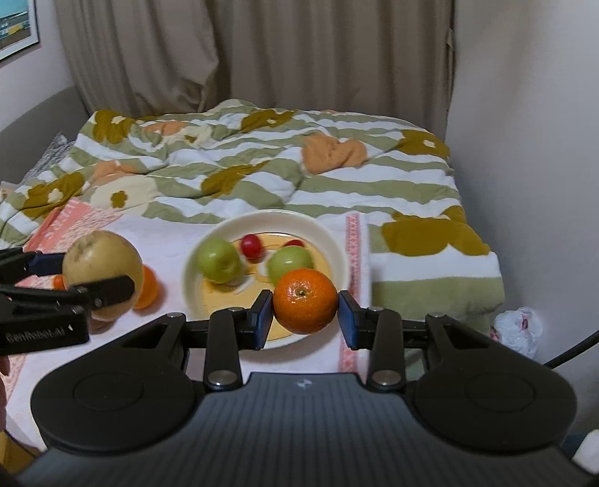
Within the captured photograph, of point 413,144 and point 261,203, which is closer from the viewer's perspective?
point 261,203

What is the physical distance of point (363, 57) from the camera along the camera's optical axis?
111.7 cm

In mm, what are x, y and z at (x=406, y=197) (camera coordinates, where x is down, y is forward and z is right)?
(-90, 726, 281)

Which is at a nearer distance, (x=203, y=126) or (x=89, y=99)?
(x=203, y=126)

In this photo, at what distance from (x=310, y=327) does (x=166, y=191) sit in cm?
81.8

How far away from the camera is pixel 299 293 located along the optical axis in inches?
4.91

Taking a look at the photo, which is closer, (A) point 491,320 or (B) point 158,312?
(B) point 158,312

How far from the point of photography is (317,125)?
1039 millimetres

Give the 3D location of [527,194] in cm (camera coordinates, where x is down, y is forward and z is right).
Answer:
(-9.5, 56.3, 59.6)

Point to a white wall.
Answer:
[532, 112]

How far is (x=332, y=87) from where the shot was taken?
1.25 meters

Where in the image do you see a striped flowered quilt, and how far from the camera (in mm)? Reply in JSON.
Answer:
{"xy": [262, 169], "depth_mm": 804}

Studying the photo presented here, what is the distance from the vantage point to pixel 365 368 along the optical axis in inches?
9.62

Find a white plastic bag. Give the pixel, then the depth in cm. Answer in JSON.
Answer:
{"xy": [519, 330], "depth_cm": 49.4}

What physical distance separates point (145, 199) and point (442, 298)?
0.85 meters

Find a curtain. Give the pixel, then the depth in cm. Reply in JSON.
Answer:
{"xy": [262, 49], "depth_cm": 115.3}

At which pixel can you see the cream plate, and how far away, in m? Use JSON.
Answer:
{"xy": [337, 244], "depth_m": 0.337}

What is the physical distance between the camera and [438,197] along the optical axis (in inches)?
27.97

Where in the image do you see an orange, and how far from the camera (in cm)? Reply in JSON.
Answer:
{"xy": [305, 300], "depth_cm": 12.3}

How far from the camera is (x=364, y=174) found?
82.7 cm

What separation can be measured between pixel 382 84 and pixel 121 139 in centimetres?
123.3

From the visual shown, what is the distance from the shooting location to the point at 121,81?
3.920ft

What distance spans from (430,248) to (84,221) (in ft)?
2.29
